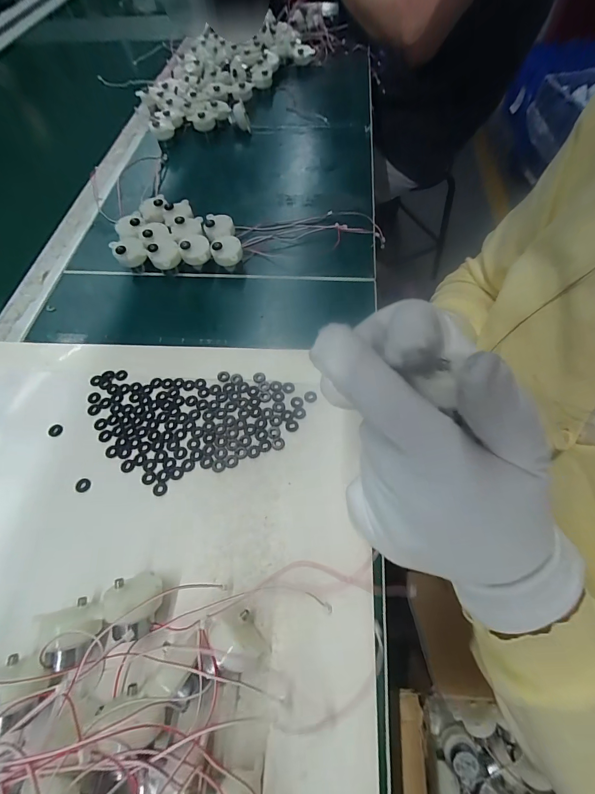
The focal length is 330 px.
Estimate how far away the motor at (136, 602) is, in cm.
20.8
